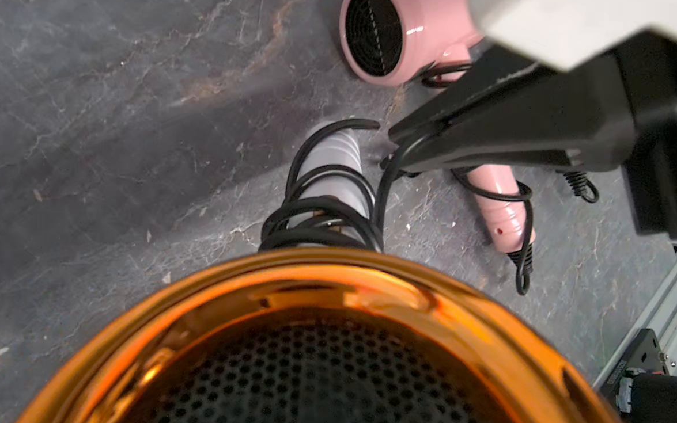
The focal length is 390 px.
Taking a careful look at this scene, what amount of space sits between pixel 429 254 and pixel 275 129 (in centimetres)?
15.2

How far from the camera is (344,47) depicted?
0.973ft

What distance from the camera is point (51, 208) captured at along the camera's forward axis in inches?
7.10

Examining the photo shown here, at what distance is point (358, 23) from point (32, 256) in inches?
9.50

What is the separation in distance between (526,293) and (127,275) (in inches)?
13.26

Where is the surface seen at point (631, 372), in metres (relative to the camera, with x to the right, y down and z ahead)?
(0.313, 0.164, 0.423)

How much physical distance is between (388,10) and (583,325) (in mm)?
356

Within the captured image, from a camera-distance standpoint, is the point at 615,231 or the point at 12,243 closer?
the point at 12,243

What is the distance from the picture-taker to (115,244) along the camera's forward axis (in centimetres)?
19.2

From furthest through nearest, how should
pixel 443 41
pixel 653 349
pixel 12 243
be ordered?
pixel 653 349 → pixel 443 41 → pixel 12 243

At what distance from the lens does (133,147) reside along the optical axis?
8.17 inches

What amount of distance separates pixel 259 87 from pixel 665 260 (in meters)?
0.594

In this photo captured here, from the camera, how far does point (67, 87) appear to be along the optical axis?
7.73 inches

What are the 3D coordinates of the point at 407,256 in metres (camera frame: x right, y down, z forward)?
(0.052, 0.034, 0.300)

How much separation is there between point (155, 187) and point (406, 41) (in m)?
0.177

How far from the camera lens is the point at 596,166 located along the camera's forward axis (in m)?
0.133

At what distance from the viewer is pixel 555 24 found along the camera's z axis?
67 mm

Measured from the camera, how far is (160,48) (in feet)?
0.748

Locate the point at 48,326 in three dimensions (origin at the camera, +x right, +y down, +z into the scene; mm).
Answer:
(-137, 51, 169)

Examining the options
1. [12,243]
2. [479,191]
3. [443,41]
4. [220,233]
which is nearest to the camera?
[12,243]

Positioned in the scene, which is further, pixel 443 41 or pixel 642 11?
pixel 443 41

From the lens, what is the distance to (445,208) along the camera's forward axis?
334 millimetres

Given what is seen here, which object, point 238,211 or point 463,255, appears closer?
point 238,211
